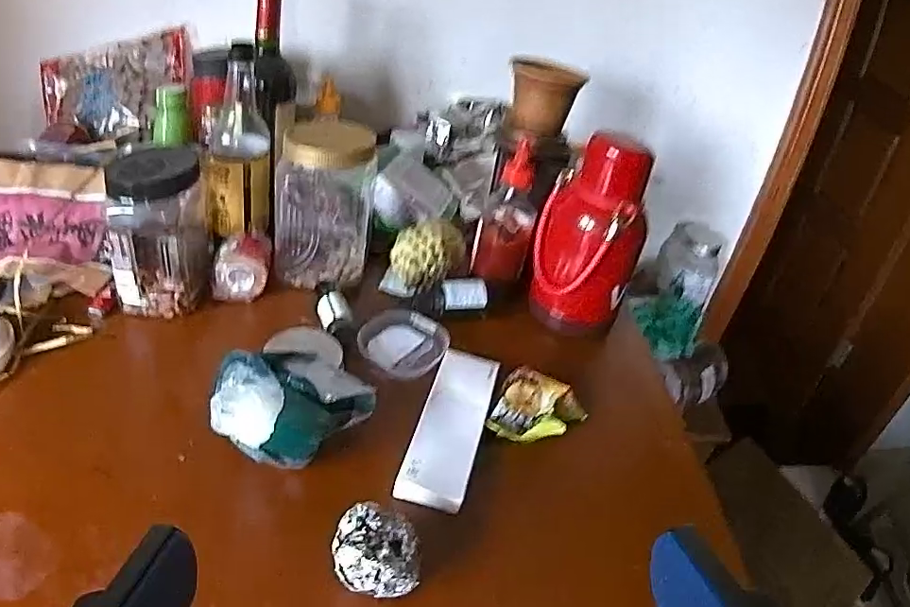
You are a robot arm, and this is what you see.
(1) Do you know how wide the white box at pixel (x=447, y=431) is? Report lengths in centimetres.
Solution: Approximately 5.1 centimetres
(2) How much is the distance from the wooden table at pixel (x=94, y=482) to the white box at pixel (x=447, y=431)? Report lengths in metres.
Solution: Approximately 0.271 metres
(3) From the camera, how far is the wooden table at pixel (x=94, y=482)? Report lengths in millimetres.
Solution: Approximately 378 millimetres
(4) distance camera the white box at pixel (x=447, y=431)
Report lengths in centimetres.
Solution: Approximately 44.0 centimetres
